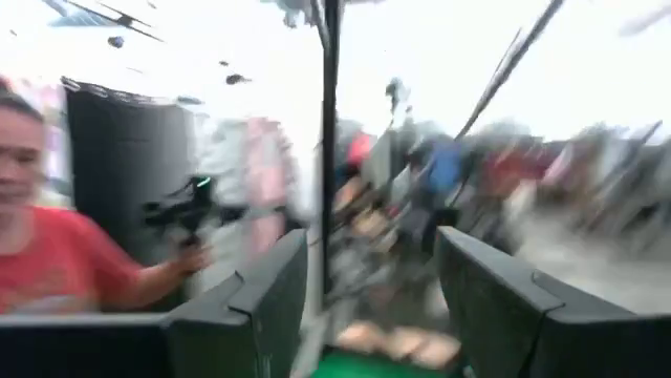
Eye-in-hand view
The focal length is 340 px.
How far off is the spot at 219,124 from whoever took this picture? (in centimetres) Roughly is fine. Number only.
325

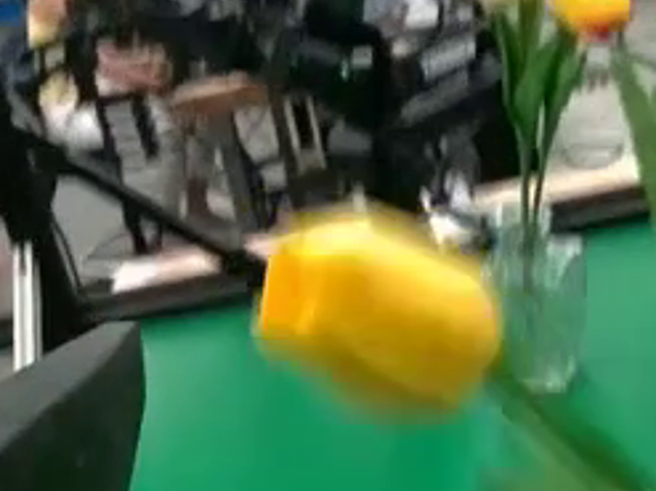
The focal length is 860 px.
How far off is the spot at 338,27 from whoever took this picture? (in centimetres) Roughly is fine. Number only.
75

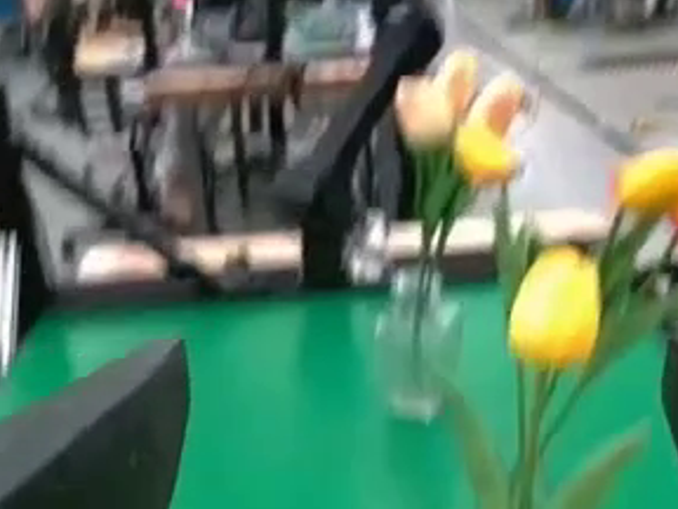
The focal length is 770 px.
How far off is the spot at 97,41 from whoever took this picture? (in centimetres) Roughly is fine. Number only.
242

